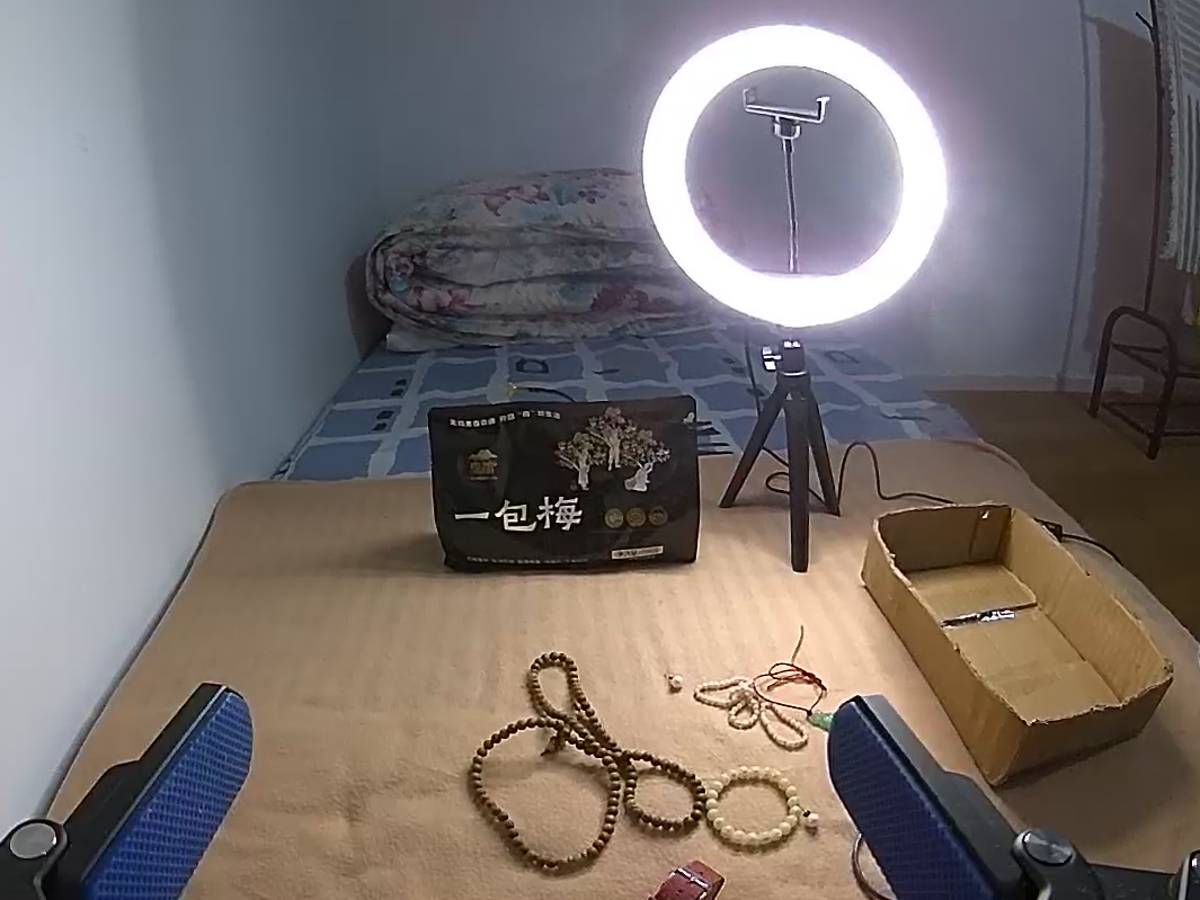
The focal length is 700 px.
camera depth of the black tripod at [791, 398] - 59.9 centimetres.
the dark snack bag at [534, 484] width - 14.9 centimetres.
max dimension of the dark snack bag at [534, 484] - 23.6 centimetres.
